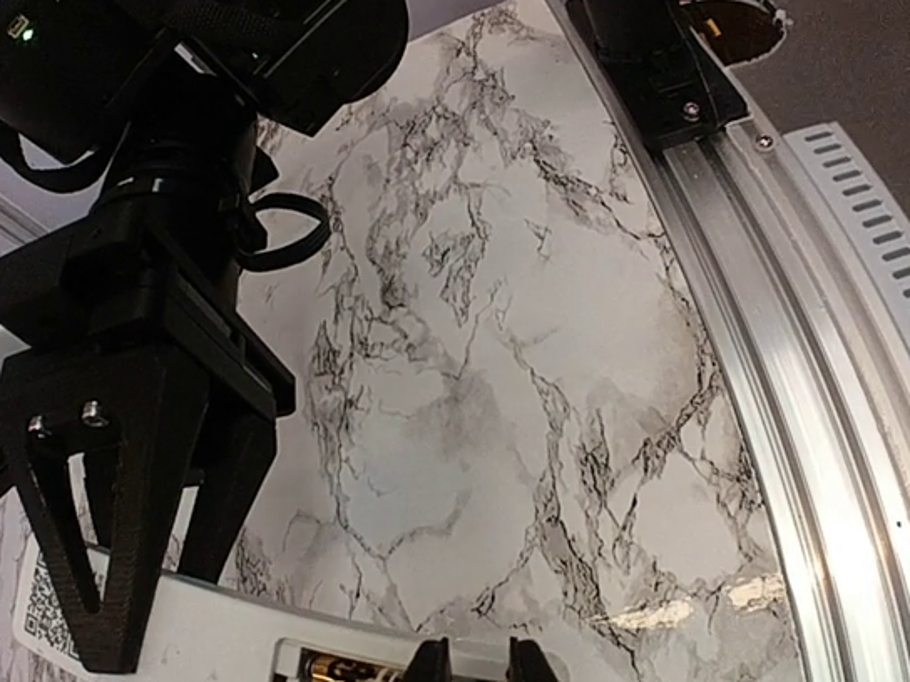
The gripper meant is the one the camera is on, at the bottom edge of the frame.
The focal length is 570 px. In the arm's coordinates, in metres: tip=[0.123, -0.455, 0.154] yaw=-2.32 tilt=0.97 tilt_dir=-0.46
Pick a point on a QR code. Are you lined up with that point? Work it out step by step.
QR code: pixel (46, 622)
Where the gripper would land if lowered vertically: (492, 663)
Offset right in the image ~ -0.115 m
Offset up in the image ~ -0.002 m
Image right, in the arm's axes = (cos(yaw), sin(yaw)) = (cos(-2.32), sin(-2.32)) = (-0.681, -0.732)
Image up, in the arm's axes = (-sin(yaw), cos(yaw)) = (0.732, -0.681)
Move = offset right * image right + offset up * image up = -0.115 * (-0.681, -0.732) + (-0.002) * (0.732, -0.681) = (0.077, 0.086) m
Goal = tip + move = (0.123, -0.455) + (0.077, 0.086) = (0.200, -0.369) m
Length of the move = sqrt(0.077**2 + 0.086**2) = 0.115 m
Lined up (within 0.02 m)? 0.115 >= 0.02, so no
